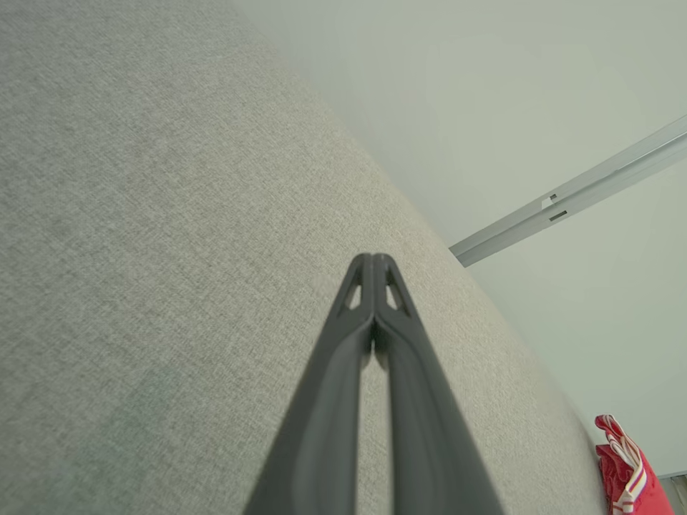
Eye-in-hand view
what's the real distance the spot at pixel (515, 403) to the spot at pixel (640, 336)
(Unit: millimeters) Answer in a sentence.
A string stretched from the spot at pixel (515, 403) to the spot at pixel (640, 336) would measure 702 millimetres.

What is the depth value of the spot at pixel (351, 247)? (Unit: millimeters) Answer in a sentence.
Seen from the camera, the spot at pixel (351, 247) lies at a depth of 277 millimetres.

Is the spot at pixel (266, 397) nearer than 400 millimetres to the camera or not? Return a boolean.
True

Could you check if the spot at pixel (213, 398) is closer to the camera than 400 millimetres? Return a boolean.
True

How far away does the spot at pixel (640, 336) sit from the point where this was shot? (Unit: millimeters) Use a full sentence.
The camera's distance to the spot at pixel (640, 336) comes out to 805 millimetres.

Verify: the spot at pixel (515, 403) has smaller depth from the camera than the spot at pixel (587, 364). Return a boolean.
True

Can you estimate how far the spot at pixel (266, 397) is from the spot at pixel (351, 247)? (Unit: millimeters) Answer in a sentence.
The direct distance between the spot at pixel (351, 247) and the spot at pixel (266, 397) works out to 137 millimetres.

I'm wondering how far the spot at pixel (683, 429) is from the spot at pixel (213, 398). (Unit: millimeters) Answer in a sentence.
A straight line from the spot at pixel (213, 398) to the spot at pixel (683, 429) would be 1341 millimetres long.

